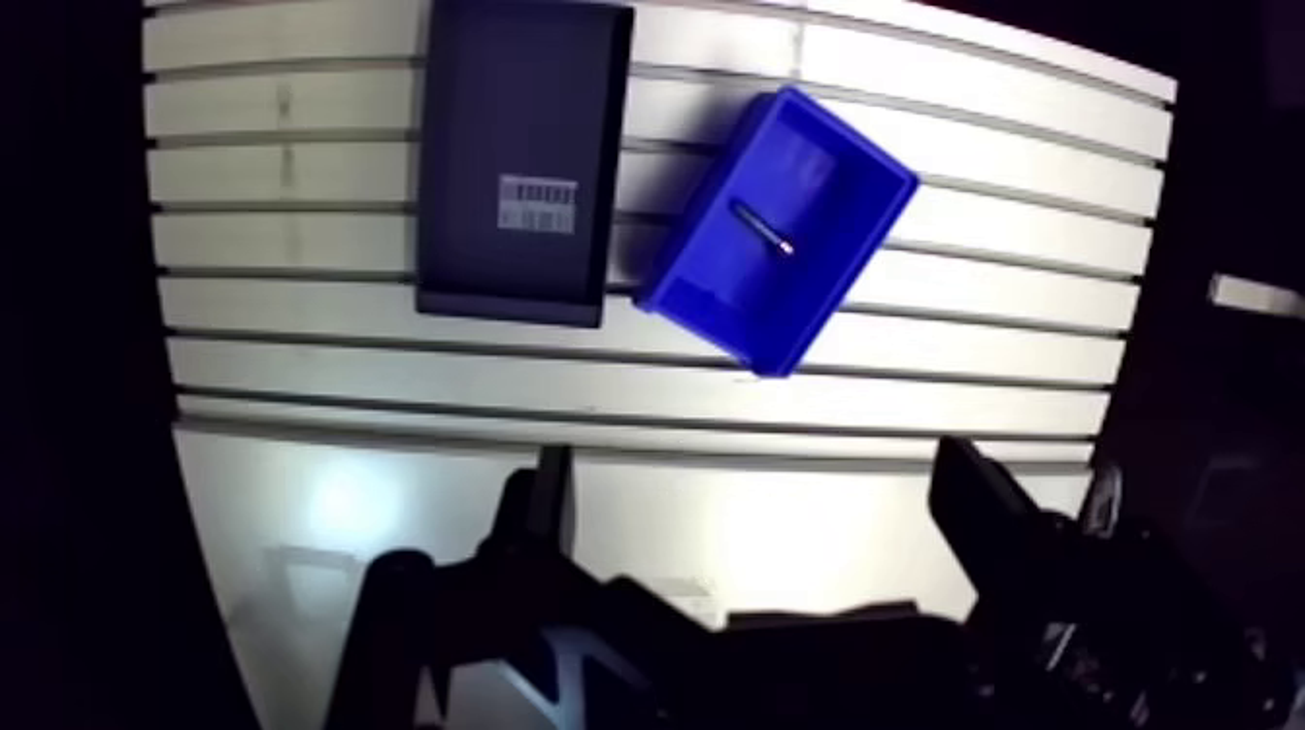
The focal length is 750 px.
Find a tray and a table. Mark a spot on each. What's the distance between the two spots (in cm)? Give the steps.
Tray: pixel (521, 119), depth ≈ 45.8 cm
Table: pixel (583, 379), depth ≈ 53.8 cm
Gap across the image ≈ 17.2 cm
Depth gap = 53.8 − 45.8 = 8.0 cm
Straight-line distance = √(gap across the image² + depth gap²) = √(17.2² + 8.0²) = 19.0 cm
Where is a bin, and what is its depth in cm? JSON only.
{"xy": [711, 331], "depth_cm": 48.6}
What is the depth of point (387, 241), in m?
0.494
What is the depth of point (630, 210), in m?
0.490
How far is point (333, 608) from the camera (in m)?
0.607
